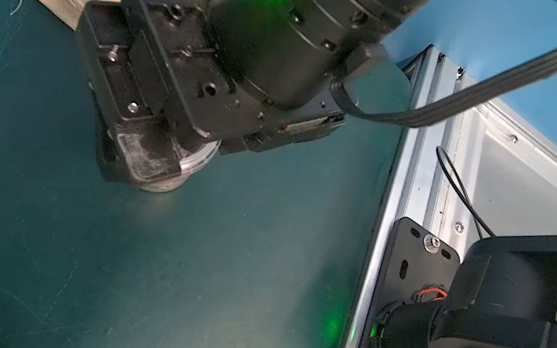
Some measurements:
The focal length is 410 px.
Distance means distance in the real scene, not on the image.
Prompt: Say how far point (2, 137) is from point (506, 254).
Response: The distance is about 307 mm.

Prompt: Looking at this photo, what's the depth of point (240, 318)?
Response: About 279 mm from the camera.

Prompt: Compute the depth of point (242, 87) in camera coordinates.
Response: Somewhere near 157 mm.

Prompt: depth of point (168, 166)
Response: About 155 mm.

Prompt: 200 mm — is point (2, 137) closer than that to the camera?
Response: no

